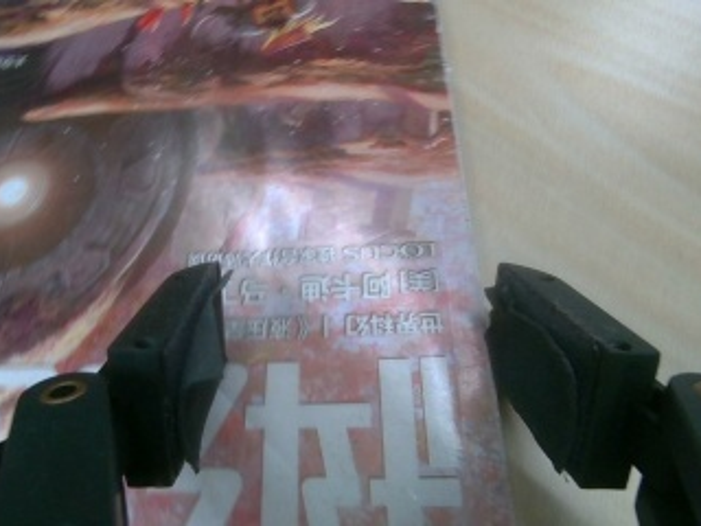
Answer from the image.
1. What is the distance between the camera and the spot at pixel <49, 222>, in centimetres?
around 12.1 cm
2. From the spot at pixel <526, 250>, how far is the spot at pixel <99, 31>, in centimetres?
around 14.8 cm
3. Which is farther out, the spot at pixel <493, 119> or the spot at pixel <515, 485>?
the spot at pixel <493, 119>
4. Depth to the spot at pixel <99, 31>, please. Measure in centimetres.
around 14.9 cm
